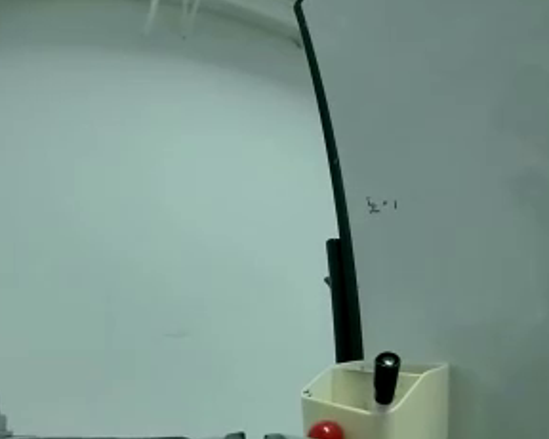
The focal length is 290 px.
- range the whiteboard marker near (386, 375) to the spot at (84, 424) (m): 1.280
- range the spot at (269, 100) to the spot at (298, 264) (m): 1.093
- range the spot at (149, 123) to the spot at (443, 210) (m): 1.503
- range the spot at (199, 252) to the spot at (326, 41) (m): 1.059
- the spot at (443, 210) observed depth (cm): 28.1
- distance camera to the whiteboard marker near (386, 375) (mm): 172
